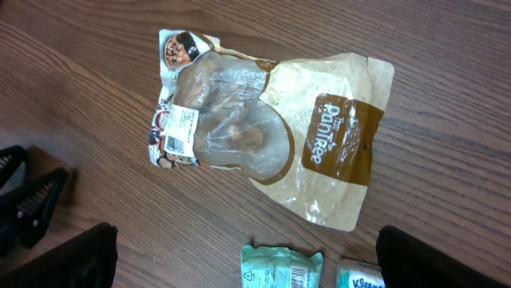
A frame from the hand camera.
<question>Sideways distance, fingertips to the green packet at [277, 267]?
1) right: 2.3 cm
2) left: 2.3 cm</question>
<answer>1)</answer>
<question>How far back from the lens is the green packet at [277, 267]?
1) 49.6 cm
2) 24.7 cm</question>
<answer>2)</answer>
<question>how far up or down should you move the gripper, in its own frame, to line up on the green packet at [277, 267]?
1) down: 14.0 cm
2) up: 14.0 cm</question>
<answer>1)</answer>
